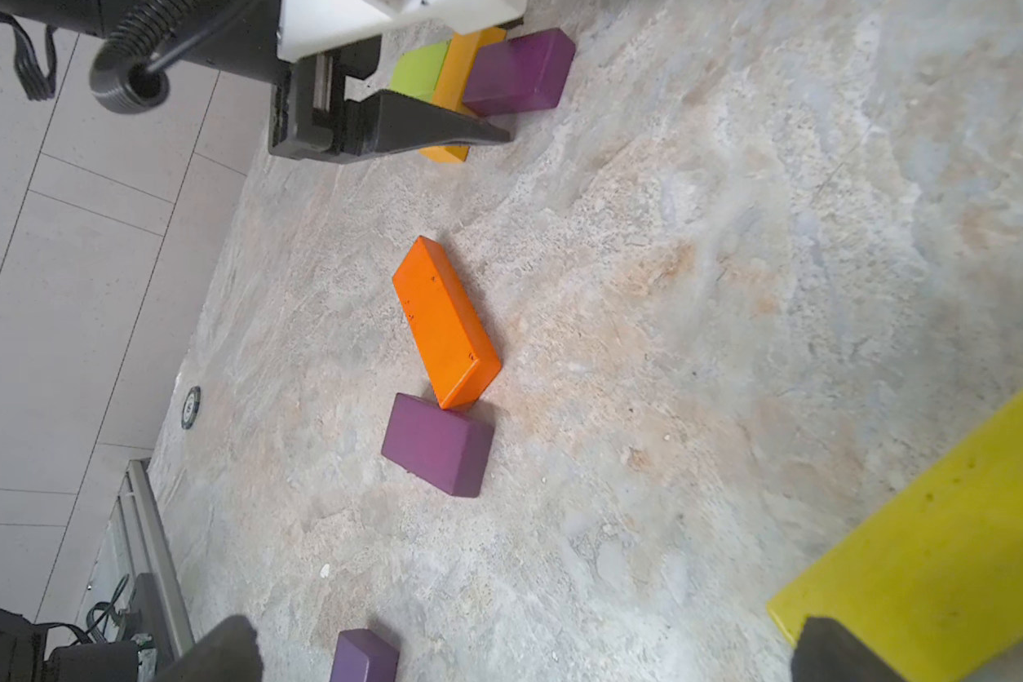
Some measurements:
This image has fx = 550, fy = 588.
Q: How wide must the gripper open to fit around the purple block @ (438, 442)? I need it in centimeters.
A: 3.0
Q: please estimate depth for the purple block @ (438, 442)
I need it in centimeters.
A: 23.7
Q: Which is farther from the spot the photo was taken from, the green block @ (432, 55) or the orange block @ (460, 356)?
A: green block
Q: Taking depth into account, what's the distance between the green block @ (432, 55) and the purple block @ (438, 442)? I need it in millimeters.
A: 220
